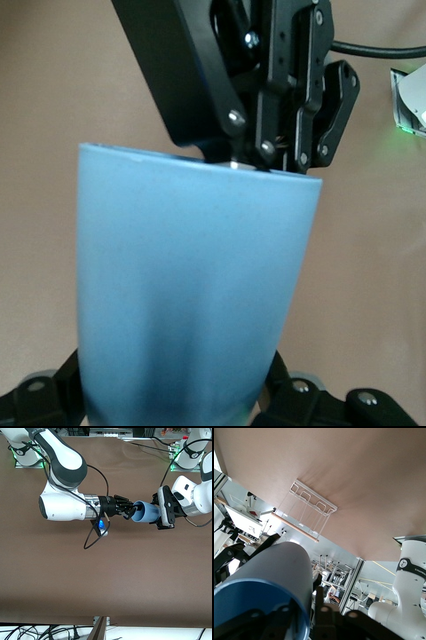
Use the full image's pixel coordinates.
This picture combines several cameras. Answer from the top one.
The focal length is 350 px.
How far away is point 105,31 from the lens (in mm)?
655

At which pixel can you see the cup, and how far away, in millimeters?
(188, 301), 88 millimeters

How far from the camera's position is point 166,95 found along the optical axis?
0.112 m

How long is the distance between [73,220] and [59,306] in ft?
0.403

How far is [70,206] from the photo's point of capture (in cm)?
50.4

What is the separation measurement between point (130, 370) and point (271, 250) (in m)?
0.052

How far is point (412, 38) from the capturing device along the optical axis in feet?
2.867

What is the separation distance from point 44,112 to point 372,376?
671mm

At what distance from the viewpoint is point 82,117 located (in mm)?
567

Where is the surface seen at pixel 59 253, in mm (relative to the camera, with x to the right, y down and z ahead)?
(-216, 57, 475)

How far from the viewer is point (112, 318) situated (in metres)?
0.092

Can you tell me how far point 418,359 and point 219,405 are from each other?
1.984 ft

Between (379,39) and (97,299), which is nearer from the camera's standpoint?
(97,299)

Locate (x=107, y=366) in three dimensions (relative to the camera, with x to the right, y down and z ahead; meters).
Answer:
(-0.031, 0.045, 0.098)

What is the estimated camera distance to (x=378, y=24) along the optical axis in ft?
2.815

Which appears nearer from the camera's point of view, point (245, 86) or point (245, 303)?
point (245, 303)

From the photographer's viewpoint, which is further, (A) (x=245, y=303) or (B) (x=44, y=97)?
(B) (x=44, y=97)

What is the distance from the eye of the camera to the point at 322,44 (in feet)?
0.428
